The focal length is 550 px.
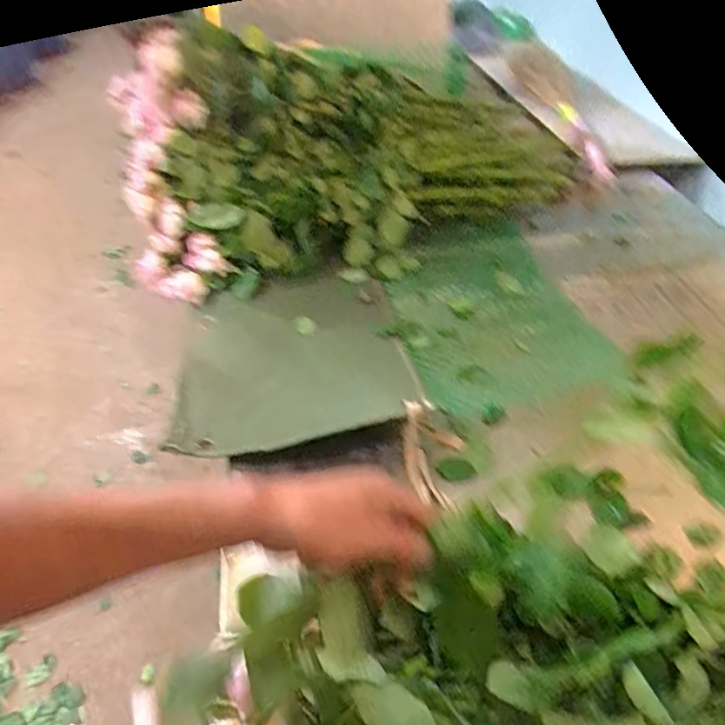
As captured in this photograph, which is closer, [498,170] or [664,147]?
[498,170]

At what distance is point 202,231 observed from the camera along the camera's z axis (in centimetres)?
91.7

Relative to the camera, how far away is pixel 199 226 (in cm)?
91.3

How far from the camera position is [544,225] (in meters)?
1.03

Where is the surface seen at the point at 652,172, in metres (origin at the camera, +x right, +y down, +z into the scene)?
(0.630, -0.413, 1.198)

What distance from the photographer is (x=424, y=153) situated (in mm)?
1026

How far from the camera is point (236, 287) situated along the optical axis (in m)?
0.95

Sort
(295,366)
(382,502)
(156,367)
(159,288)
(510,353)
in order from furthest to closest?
(156,367) > (159,288) > (295,366) > (510,353) > (382,502)

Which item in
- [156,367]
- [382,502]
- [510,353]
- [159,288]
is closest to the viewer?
[382,502]

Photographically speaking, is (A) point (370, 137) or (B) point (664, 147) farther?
(B) point (664, 147)

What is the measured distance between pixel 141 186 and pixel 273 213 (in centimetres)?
27.7

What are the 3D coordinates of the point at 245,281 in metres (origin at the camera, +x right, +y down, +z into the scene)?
(-0.201, -0.139, 0.946)

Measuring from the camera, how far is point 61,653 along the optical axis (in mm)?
1262

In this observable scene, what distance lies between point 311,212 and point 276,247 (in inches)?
3.51

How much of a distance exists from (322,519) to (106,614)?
47.95 inches

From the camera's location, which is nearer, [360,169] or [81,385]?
[360,169]

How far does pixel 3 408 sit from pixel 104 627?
2.925ft

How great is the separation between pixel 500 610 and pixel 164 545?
1.056 feet

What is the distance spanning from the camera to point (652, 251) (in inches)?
41.33

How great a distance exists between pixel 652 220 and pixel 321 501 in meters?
1.02

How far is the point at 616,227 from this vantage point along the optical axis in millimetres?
1072

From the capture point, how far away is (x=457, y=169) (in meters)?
1.03

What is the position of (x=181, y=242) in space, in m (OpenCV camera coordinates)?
(-0.310, -0.205, 0.944)
